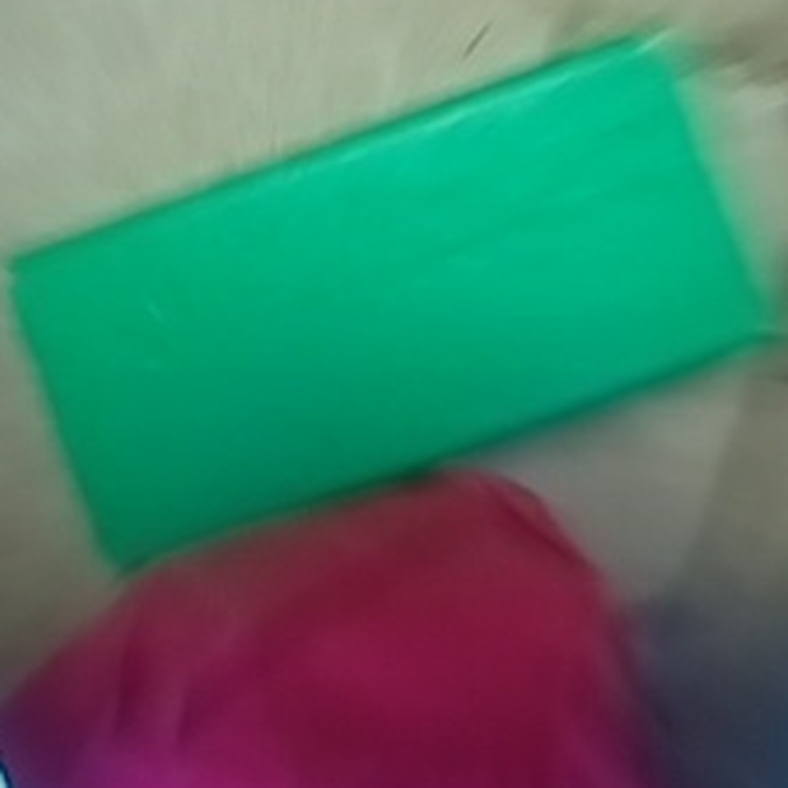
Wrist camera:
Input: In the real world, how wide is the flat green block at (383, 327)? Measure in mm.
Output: approx. 29 millimetres
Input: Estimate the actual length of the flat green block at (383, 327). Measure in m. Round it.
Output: approx. 0.06 metres
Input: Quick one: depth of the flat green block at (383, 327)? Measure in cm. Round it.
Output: approx. 10 centimetres
